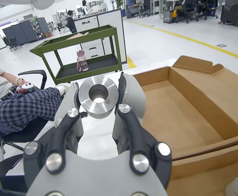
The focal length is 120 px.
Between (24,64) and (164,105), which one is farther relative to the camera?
(24,64)

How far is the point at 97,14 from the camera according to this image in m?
1.521

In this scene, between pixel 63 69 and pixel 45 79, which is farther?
pixel 63 69

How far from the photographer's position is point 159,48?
7.650 feet

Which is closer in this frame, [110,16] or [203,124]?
[203,124]

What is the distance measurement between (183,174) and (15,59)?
4.969 metres

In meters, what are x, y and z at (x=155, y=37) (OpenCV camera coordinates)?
(0.921, -1.544, 2.927)

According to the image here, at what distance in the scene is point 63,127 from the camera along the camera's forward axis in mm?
76

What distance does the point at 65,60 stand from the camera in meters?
2.688

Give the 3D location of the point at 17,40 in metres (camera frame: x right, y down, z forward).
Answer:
(-4.664, -2.572, 4.308)

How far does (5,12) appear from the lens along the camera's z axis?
4061mm

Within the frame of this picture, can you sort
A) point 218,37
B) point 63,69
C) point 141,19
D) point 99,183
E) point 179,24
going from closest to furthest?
point 99,183
point 63,69
point 218,37
point 179,24
point 141,19

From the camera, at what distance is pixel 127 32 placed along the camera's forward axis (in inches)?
152.26

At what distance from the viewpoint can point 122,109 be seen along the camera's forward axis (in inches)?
3.58

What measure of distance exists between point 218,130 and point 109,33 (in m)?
0.852

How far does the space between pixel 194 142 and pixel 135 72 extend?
389mm

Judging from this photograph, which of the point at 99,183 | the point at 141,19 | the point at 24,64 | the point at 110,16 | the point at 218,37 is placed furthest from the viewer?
the point at 141,19

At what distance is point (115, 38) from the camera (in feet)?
2.933

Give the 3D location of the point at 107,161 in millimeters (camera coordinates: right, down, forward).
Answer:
(-6, 33, 63)

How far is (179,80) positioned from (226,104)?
163 millimetres

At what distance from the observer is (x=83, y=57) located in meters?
1.085

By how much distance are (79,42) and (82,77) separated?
316mm

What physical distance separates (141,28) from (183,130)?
445.2cm
